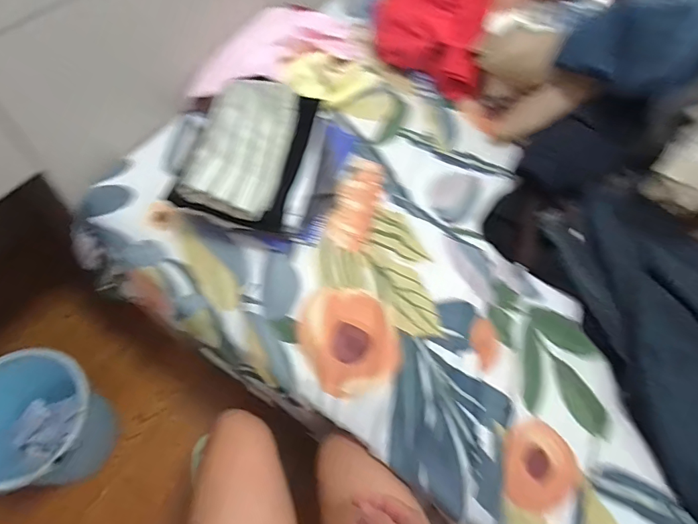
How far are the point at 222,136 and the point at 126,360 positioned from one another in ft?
2.530

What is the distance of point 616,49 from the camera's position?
69.0 centimetres

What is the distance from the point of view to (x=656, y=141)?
2.296 feet

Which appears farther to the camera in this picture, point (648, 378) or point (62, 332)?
point (62, 332)

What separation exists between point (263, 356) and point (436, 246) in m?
0.323

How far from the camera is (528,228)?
0.727 meters

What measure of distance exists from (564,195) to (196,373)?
883 mm

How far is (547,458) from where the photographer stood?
58.4cm

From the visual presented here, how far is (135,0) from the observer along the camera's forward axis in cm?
66.4

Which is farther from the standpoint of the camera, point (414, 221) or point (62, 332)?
point (62, 332)

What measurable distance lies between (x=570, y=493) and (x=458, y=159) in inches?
21.67

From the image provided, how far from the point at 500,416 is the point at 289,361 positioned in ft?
0.969

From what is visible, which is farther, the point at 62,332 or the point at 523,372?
the point at 62,332

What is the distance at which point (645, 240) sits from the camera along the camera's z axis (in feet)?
2.237

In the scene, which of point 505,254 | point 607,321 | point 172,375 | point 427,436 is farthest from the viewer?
point 172,375

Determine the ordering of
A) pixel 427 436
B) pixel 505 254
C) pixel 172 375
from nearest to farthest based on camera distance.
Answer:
1. pixel 427 436
2. pixel 505 254
3. pixel 172 375

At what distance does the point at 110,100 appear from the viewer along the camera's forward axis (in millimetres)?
723

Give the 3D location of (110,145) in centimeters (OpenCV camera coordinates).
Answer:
(-43.8, -21.3, 77.7)

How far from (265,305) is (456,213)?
36.5cm

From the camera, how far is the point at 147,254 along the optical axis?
0.708 meters

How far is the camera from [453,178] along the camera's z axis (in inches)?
31.52

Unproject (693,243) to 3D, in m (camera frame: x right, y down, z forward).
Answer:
(0.488, -0.027, 0.651)

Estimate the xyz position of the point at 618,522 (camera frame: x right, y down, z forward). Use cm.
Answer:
(33.1, 32.0, 57.0)
